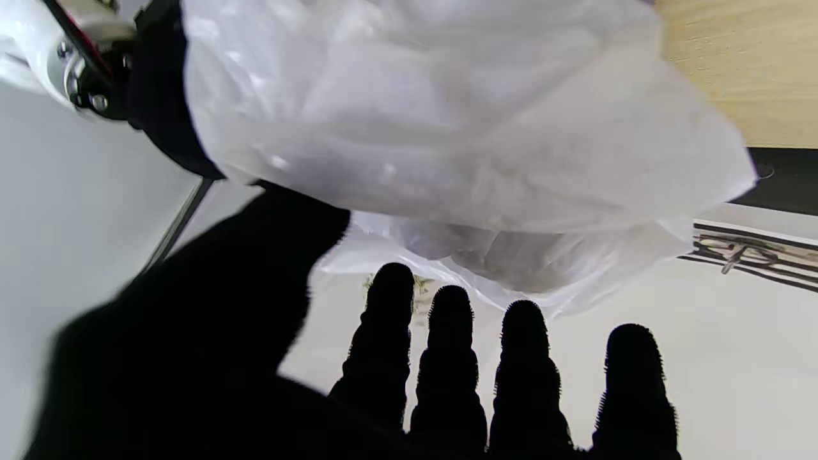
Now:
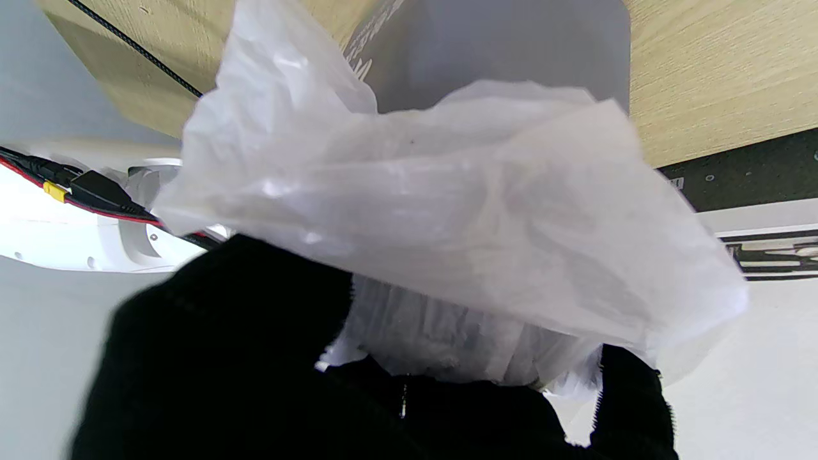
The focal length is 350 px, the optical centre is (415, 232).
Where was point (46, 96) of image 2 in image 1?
out of view
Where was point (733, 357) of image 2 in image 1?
[619, 315]
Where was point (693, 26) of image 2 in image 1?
[697, 31]
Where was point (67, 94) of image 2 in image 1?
out of view
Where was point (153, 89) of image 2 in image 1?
out of view
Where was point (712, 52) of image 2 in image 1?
[703, 60]
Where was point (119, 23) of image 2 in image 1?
out of view
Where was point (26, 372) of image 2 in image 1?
out of view
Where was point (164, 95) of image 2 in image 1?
out of view
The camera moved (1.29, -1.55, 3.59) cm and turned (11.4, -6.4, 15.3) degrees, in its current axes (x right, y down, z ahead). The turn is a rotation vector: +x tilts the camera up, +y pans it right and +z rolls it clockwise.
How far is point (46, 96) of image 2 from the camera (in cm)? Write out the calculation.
Match in image 1: out of view, so can't triangulate
Estimated depth ~ 71.9 cm
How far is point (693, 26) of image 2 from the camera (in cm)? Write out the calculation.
Match in image 1: (697, 31)
Lens distortion: small
Corrected for the turn = (697, 31) rotated by (-11.4, 6.4, -15.3) degrees = (675, 34)
Disparity in x = 675 - 693 = -18 px
Pixels from centre = 675 - 415 = 260 px
Depth = (focal length * move right - pixels from centre * move ahead) / disparity = (350 * 1.29 - 260 * 3.59) / (-18) = (451.5 - 933.4) / (-18) = -481.9 / (-18) = 26.8 cm
